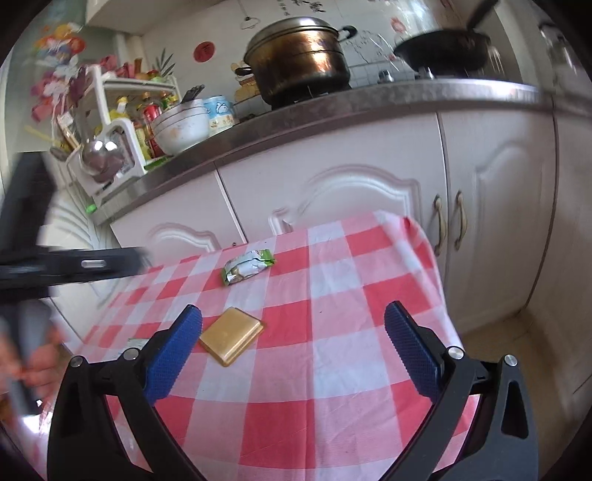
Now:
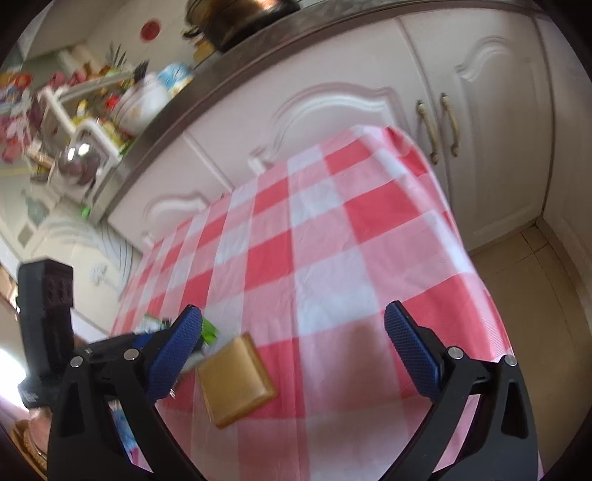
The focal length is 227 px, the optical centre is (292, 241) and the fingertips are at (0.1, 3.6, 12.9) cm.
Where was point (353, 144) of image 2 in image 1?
[375, 229]
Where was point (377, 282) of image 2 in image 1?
[389, 361]
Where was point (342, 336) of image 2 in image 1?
[355, 402]
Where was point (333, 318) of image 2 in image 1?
[348, 387]
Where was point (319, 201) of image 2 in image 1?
[340, 278]
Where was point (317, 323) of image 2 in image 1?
[332, 389]
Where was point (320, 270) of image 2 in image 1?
[338, 343]
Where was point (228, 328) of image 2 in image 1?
[235, 378]
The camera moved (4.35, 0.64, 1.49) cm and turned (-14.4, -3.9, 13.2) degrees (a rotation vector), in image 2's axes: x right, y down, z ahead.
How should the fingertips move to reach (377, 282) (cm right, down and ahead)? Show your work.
Match in image 1: (389, 361)
Lens distortion: too large to triangulate
Depth ≈ 14.0 cm
Right of the camera ≈ 5.6 cm
Down from the camera ≈ 2.7 cm
From the fingertips = (right, down, depth) − fingertips = (5.6, 2.7, 14.0) − (0.1, 3.6, 12.9) = (5.5, -0.9, 1.1) cm
Between the fingers? no
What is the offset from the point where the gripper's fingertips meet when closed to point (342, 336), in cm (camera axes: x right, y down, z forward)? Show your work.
Match in image 1: (355, 402)
Lens distortion: too large to triangulate
Depth ≈ 13.0 cm
Right of the camera ≈ 3.1 cm
Down from the camera ≈ 5.9 cm
From the fingertips = (right, down, depth) − fingertips = (3.1, 5.9, 13.0) − (0.1, 3.6, 12.9) = (3.0, 2.3, 0.1) cm
Between the fingers? no
